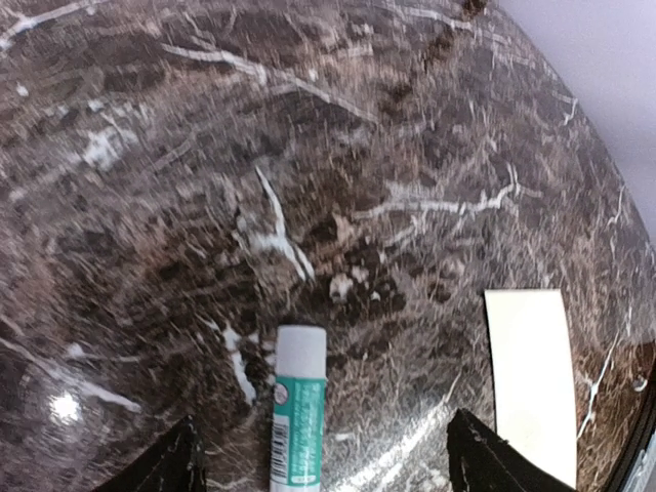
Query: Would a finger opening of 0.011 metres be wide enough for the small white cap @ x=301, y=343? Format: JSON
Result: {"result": false}
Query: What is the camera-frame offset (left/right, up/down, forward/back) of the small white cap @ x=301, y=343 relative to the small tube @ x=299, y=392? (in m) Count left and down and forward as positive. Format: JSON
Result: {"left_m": -0.001, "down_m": -0.020, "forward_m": 0.010}
